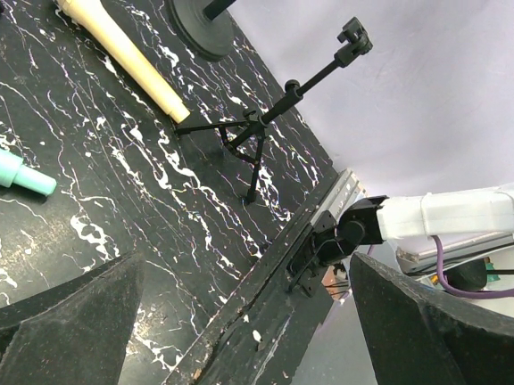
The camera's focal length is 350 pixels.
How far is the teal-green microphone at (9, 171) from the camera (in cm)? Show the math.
Actual size ≈ 3.1 cm
Edges: (4, 185), (16, 155)
Apparent size = sqrt((16 - 4)^2 + (185 - 155)^2) = 32 px
Depth = focal length * actual size / apparent size = 350 * 3.1 / 32 = 33.9 cm
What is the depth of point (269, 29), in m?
0.755
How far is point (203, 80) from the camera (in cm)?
61.4
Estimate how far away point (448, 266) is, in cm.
81.4
